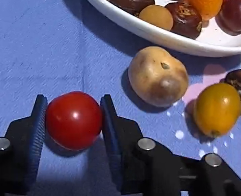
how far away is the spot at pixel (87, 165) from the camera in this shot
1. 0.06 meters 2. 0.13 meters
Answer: 2. 0.13 meters
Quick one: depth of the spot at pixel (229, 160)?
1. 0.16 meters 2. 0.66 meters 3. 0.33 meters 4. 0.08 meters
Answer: 1. 0.16 meters
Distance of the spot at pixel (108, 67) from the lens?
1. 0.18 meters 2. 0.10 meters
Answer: 1. 0.18 meters
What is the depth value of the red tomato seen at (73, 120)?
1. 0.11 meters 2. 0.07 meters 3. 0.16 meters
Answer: 1. 0.11 meters
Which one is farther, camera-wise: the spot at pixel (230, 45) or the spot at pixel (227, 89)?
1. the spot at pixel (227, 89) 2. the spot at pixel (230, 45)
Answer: 2. the spot at pixel (230, 45)
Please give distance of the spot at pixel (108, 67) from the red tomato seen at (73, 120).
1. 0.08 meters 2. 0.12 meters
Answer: 1. 0.08 meters
